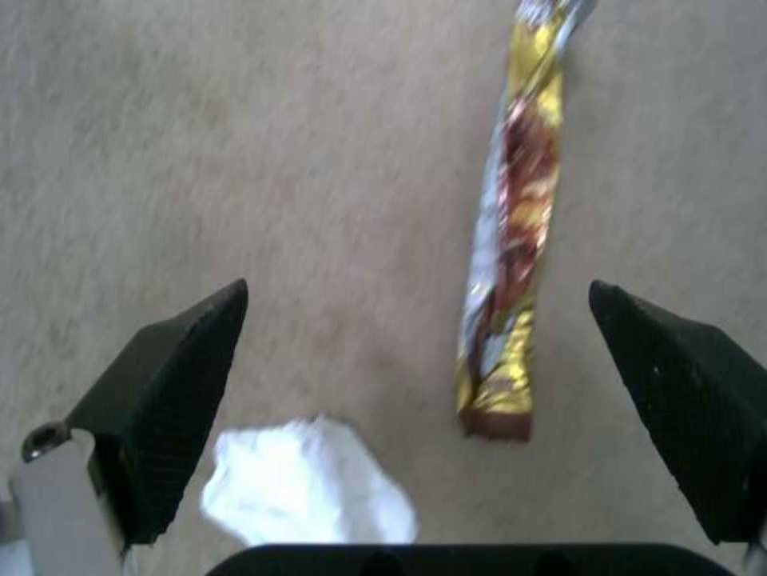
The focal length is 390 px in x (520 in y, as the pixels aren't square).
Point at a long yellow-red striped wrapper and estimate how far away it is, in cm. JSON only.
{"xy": [511, 239], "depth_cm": 20.0}
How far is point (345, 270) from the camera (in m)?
0.213
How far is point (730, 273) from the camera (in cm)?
21.2
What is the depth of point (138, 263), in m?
0.214
